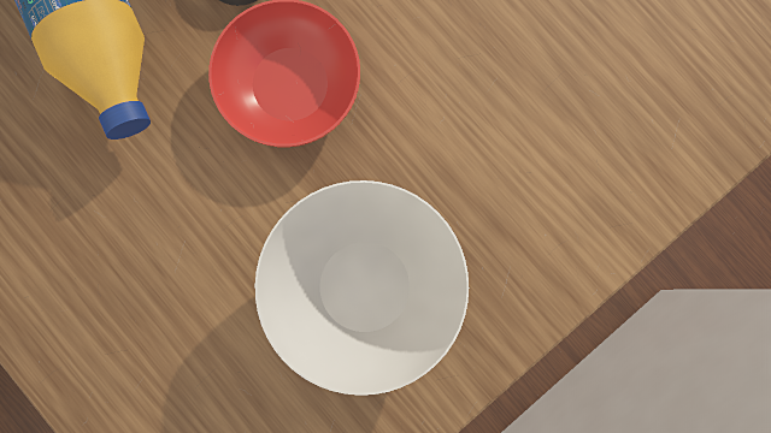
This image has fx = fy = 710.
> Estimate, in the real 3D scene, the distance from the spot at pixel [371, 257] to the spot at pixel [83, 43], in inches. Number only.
9
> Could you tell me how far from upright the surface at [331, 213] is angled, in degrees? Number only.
28
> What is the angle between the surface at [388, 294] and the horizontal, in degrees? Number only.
0
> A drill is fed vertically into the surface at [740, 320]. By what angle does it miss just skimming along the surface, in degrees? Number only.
0
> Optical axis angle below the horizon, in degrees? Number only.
84
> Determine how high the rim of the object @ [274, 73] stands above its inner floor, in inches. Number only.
1
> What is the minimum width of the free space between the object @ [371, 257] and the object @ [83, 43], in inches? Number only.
5
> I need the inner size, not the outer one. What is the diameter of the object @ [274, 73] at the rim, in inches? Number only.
4
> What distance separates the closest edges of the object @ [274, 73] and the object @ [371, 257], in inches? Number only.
2
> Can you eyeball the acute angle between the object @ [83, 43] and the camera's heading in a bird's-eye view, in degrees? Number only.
27
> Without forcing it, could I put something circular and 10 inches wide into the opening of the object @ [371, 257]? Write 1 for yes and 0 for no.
0
